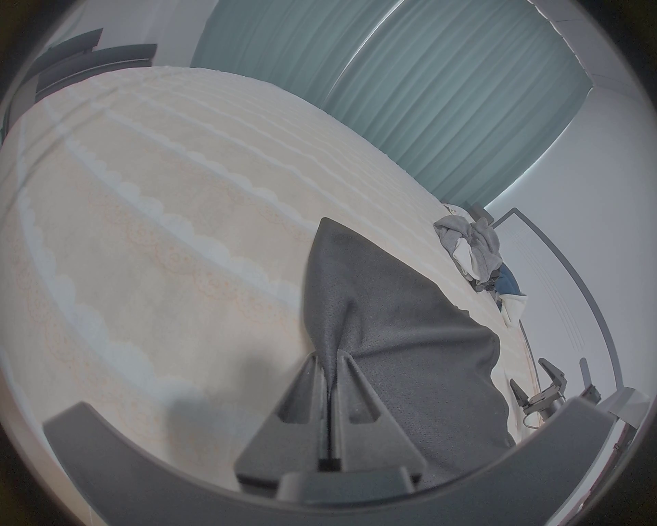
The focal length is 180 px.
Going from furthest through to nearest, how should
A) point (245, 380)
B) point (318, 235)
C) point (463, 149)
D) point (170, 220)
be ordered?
point (463, 149), point (318, 235), point (170, 220), point (245, 380)

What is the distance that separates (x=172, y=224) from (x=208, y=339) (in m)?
0.077

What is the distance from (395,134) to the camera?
1.181 meters

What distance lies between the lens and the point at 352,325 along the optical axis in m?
0.106

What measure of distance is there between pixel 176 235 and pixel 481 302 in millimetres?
591

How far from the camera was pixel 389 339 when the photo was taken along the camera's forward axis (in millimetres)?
115

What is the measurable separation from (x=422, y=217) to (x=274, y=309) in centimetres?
47.6

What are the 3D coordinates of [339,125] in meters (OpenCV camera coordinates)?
(0.062, -0.729, 0.796)

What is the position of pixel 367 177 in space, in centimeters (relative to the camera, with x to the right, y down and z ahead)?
(8.9, -19.3, 37.2)

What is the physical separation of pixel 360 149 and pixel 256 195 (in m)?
0.575

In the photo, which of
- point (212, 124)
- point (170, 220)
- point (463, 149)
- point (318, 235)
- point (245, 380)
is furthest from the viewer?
point (463, 149)

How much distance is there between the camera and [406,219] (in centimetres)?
34.3

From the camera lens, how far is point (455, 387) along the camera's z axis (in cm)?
12.2

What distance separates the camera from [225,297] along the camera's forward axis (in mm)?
88

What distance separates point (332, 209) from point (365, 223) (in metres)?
0.053

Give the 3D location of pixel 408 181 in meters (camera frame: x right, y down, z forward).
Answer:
(0.391, -0.397, 0.773)

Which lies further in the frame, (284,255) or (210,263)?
(284,255)

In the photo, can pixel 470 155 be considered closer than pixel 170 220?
No

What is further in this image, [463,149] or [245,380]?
[463,149]

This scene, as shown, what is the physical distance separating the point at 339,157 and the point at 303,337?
376 millimetres

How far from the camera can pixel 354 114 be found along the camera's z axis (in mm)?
1150

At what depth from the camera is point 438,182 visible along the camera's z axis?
1346 millimetres

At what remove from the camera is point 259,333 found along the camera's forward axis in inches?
3.44
